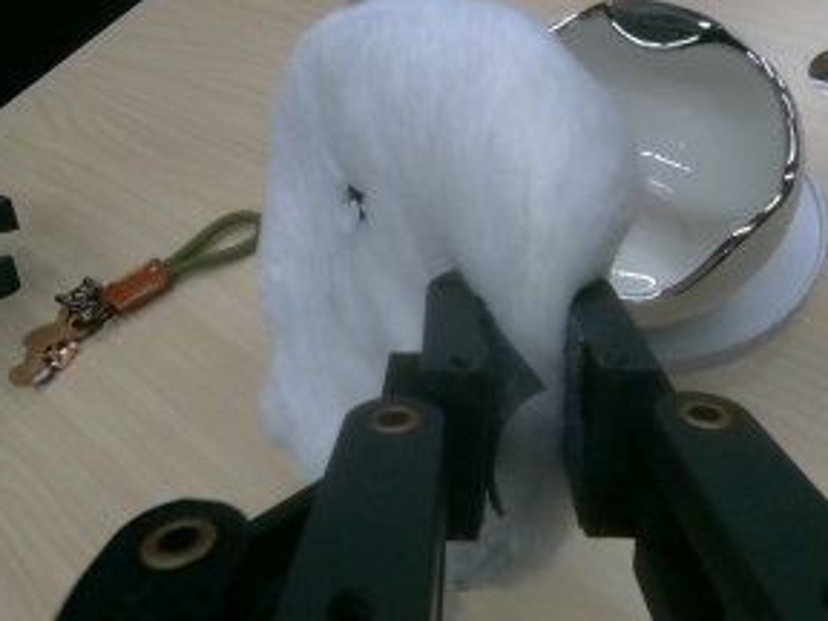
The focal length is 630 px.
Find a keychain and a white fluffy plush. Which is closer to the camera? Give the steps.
Keychain: at (90, 303), depth ≈ 35.8 cm
White fluffy plush: at (510, 199), depth ≈ 9.2 cm
Comparison: 9.2 < 35.8
Closer to the camera: white fluffy plush
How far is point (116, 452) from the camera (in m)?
0.312
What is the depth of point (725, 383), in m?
0.277
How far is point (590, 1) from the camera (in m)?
0.442
